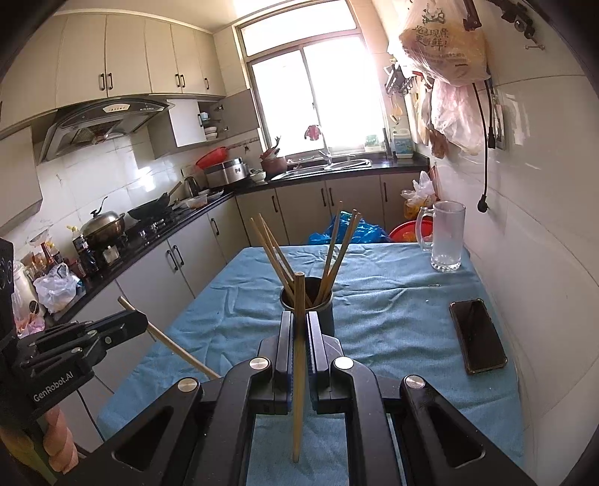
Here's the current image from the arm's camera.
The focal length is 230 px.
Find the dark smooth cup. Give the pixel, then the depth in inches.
<325, 310>, 13 inches
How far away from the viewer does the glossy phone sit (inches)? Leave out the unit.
11
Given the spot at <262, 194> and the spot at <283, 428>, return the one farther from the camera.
spot at <262, 194>
